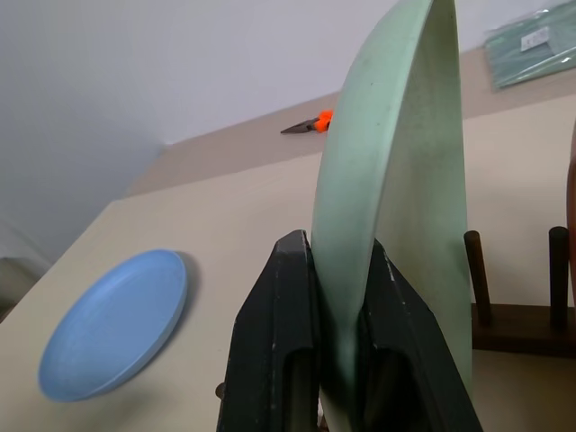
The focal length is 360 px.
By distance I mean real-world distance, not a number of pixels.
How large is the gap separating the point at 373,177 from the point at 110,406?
0.371 meters

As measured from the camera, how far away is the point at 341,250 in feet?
0.214

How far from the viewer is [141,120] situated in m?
0.804

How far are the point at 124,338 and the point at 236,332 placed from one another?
388mm

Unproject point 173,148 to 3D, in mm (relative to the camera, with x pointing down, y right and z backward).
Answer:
(-158, -258, -834)

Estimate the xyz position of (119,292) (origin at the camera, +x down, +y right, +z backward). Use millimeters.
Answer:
(100, -215, -464)

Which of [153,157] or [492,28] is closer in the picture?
[492,28]

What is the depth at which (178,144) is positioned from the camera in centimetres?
82.3

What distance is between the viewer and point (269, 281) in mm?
69

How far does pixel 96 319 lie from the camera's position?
1.448 feet

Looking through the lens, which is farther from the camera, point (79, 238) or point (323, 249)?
point (79, 238)

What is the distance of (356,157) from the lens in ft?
0.211

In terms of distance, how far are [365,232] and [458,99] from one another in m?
0.136

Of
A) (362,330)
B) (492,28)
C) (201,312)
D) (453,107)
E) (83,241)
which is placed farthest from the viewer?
(83,241)

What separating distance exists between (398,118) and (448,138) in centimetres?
12.8

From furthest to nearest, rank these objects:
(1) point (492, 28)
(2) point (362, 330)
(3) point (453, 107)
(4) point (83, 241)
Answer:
(4) point (83, 241) > (1) point (492, 28) > (3) point (453, 107) > (2) point (362, 330)

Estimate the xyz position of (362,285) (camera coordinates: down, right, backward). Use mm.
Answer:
(13, 14, -64)

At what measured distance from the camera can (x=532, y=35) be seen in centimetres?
41.9

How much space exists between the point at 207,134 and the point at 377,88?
76.2cm

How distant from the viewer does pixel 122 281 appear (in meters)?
0.470

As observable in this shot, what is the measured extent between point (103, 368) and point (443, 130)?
0.389 m

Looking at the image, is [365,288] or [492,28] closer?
[365,288]

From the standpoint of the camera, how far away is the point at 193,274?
0.419 meters
